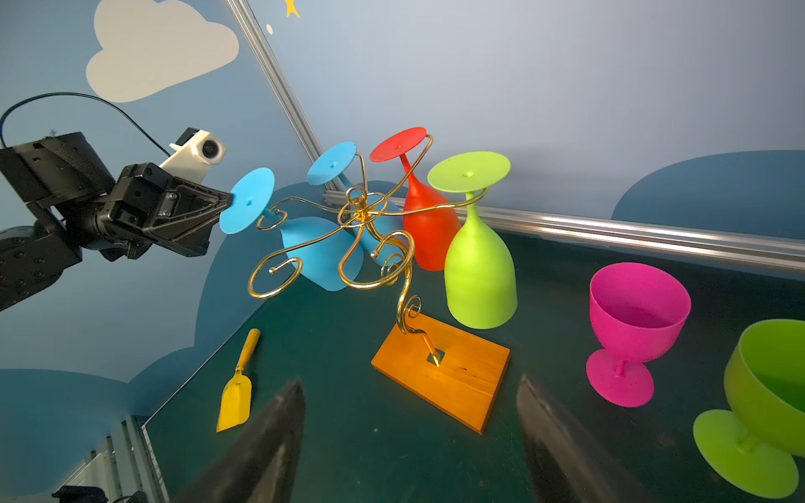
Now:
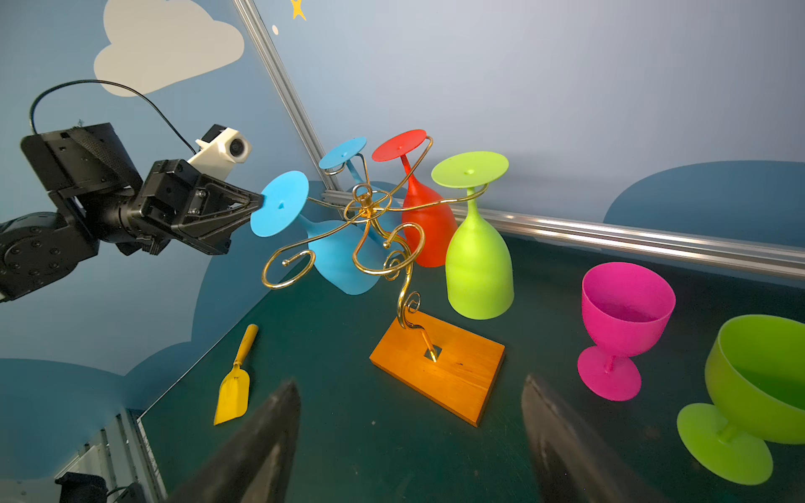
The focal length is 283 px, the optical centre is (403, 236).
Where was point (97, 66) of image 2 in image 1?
[89, 71]
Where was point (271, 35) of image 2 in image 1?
[265, 34]
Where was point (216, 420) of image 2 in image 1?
[219, 427]
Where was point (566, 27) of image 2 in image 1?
[569, 15]
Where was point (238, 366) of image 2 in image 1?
[240, 372]
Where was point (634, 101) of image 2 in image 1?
[642, 91]
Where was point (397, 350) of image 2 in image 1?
[399, 354]
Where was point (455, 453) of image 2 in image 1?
[460, 463]
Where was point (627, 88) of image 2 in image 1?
[636, 78]
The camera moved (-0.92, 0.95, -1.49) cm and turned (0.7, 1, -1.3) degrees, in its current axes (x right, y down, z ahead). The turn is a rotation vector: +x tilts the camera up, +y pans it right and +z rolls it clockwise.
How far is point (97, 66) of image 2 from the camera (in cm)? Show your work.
Same point in image 1: (89, 71)
Lens distortion: small, but non-square pixels can throw off triangulation
Estimated depth ≈ 56.0 cm
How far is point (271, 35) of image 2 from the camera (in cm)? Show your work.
Same point in image 1: (265, 34)
Lens distortion: small, but non-square pixels can throw off triangulation
Estimated depth ≈ 76.6 cm
